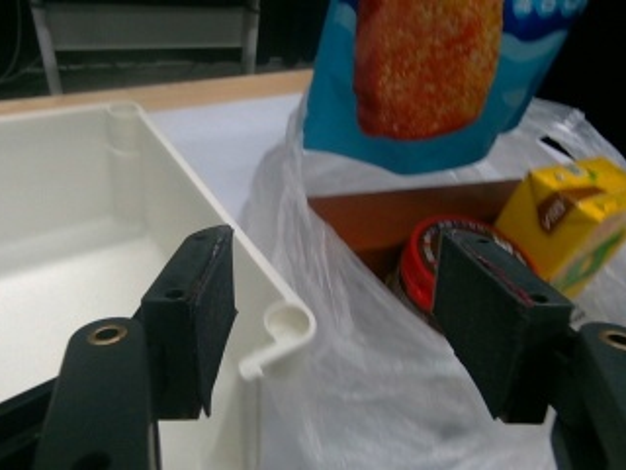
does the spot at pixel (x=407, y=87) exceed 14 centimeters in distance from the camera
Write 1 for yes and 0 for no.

1

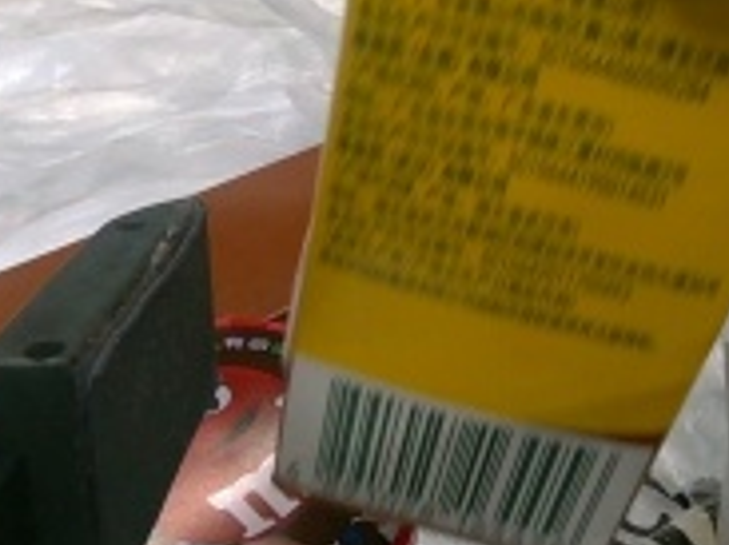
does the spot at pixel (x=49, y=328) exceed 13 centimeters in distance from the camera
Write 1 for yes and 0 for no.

0

